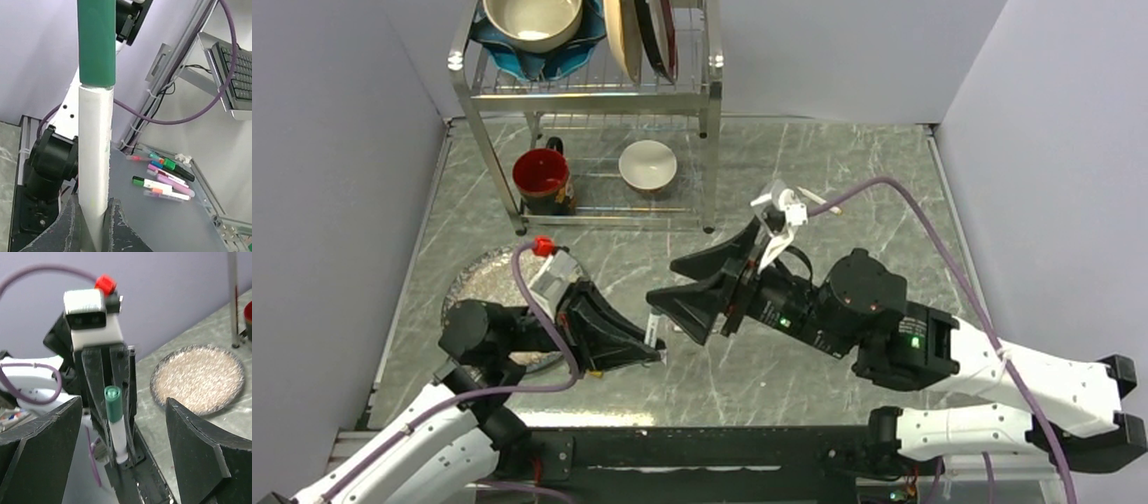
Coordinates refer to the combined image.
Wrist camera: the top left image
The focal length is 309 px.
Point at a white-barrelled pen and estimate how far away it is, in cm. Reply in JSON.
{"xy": [94, 151], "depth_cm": 11.2}
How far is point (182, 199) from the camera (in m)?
0.810
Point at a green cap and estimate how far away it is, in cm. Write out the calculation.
Pixel: (97, 32)
Edge pixels: (78, 35), (115, 35)
Size in the image = 115 − 78 = 37 px
True size ≈ 1.2 cm
Distance = focal length × true size ÷ size in the image = 309 × 1.2 ÷ 37 = 10.0 cm
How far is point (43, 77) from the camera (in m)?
0.759
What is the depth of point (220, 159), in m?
1.155
